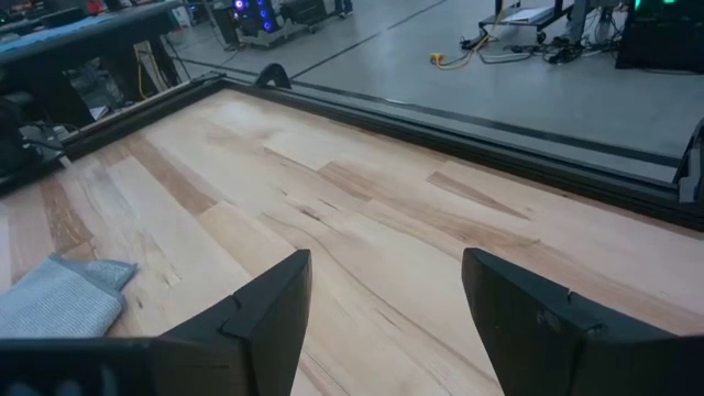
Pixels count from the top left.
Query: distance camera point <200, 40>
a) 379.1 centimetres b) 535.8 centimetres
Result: b) 535.8 centimetres
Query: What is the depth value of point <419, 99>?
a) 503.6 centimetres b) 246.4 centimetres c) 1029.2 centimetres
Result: b) 246.4 centimetres
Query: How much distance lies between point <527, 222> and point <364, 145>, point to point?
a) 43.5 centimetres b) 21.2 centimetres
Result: b) 21.2 centimetres
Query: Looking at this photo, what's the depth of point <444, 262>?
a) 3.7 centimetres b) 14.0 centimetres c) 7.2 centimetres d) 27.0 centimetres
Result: d) 27.0 centimetres
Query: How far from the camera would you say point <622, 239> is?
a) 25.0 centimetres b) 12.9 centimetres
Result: a) 25.0 centimetres
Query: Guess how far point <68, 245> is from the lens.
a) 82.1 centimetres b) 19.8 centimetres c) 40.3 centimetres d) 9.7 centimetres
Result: c) 40.3 centimetres
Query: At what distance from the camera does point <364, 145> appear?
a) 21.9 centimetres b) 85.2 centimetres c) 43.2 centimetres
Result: c) 43.2 centimetres
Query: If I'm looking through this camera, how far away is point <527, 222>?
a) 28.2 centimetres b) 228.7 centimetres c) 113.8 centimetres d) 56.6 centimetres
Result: a) 28.2 centimetres
